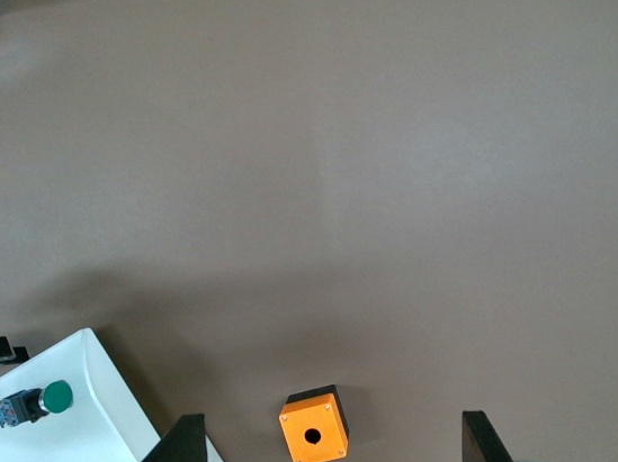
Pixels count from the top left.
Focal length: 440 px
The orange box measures 3.2 inches across.
